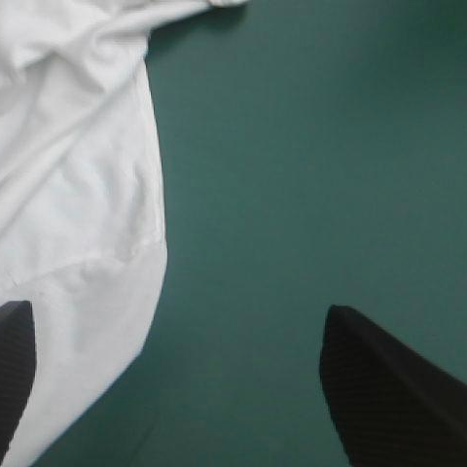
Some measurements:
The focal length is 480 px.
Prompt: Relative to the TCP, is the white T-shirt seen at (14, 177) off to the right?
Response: no

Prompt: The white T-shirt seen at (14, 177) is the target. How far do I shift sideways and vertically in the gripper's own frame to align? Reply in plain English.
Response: To center the white T-shirt seen at (14, 177) on the tool axis, the gripper moves 12.0 centimetres to the left and 2.9 centimetres down.

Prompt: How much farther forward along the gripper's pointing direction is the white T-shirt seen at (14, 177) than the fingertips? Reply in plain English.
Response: The forward offset of the white T-shirt seen at (14, 177) from the gripper's fingertips along the tool axis is 23.6 centimetres.

